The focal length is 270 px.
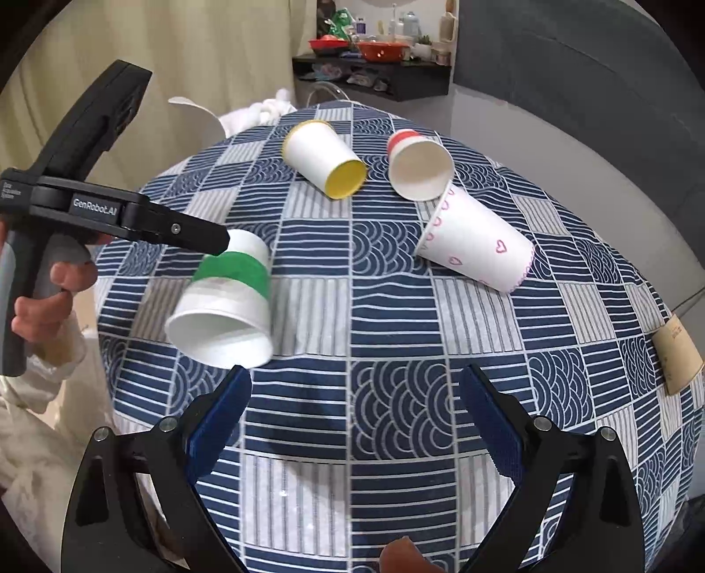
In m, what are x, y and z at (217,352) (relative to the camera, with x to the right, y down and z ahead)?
(-0.102, 0.045, 0.184)

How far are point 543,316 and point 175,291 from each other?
36.2cm

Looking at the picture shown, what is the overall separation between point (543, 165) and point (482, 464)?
0.977 metres

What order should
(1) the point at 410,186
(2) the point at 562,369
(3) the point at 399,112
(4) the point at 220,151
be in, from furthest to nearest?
1. (3) the point at 399,112
2. (4) the point at 220,151
3. (1) the point at 410,186
4. (2) the point at 562,369

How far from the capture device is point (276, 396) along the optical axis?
17.9 cm

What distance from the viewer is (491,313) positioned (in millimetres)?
213

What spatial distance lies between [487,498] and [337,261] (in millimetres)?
234

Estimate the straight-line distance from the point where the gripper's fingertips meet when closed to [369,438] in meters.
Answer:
0.070

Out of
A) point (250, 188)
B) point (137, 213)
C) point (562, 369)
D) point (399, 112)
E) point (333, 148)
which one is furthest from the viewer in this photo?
point (399, 112)

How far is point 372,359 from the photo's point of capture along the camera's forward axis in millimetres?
195

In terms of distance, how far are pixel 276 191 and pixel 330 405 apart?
0.257 meters

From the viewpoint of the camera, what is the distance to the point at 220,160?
37.5 centimetres

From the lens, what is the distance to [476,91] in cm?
71.4

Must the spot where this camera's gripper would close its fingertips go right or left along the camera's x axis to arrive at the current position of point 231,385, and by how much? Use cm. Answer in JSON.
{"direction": "left", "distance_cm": 4.8}

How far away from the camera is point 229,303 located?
5.85 inches

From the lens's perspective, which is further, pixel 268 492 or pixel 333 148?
pixel 333 148

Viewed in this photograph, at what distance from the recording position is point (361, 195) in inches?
11.86

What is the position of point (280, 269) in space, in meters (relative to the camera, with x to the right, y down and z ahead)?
(-0.066, -0.022, 0.243)

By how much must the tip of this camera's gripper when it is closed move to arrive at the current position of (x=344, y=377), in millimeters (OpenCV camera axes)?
(-6, 24, 59)

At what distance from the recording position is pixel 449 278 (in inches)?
9.23

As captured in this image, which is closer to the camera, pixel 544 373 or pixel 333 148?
pixel 544 373

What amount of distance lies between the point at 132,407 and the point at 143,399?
0.017 metres

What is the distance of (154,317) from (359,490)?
23.7 cm

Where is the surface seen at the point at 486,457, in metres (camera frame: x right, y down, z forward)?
(0.096, 0.117, 0.149)

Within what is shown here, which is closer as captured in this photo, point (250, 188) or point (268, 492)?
point (268, 492)

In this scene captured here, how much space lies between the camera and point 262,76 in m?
0.852

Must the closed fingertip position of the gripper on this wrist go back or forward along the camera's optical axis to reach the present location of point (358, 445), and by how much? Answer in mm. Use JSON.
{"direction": "forward", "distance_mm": 31}
